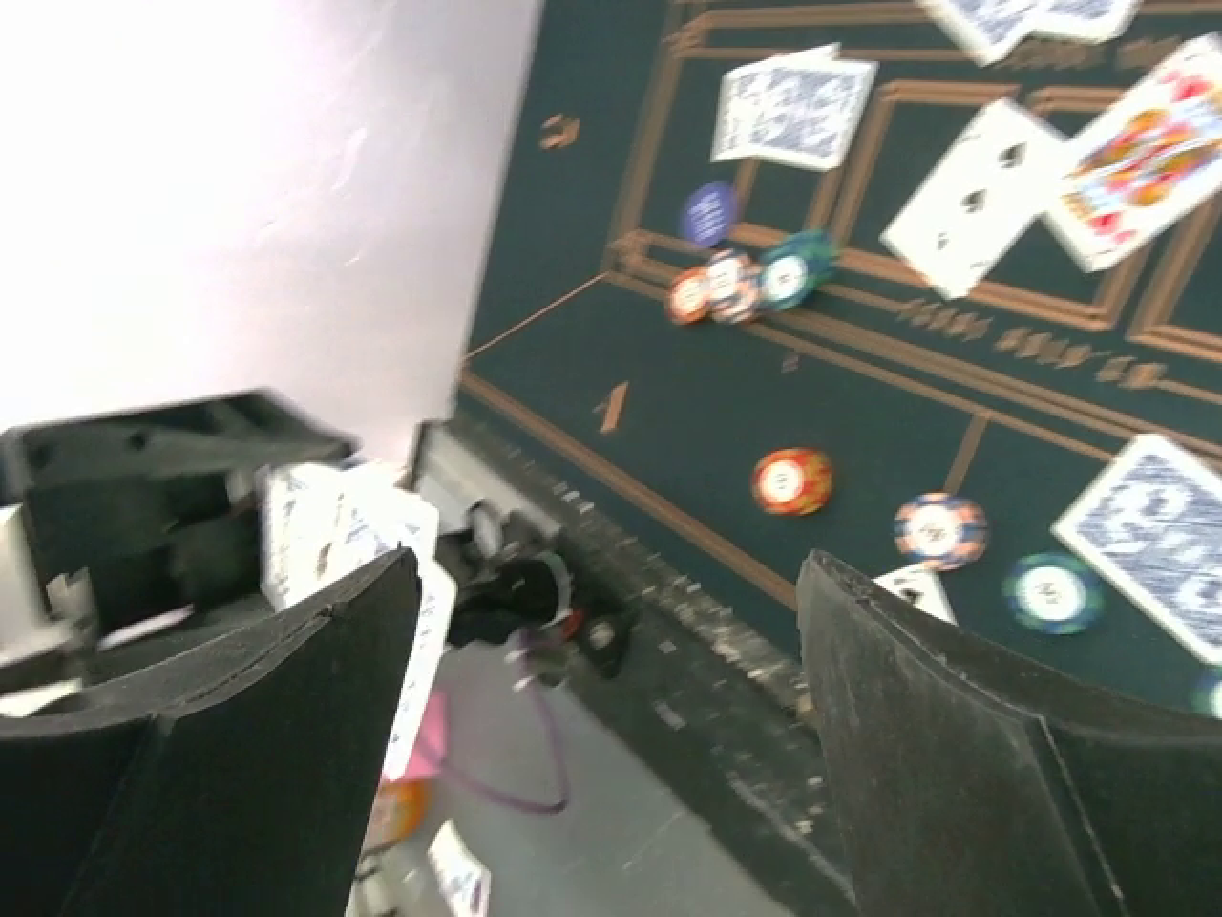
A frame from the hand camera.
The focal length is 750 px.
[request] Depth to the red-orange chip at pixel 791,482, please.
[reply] 47 cm
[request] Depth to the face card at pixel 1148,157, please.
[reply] 35 cm
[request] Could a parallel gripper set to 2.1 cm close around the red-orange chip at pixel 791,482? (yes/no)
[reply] no
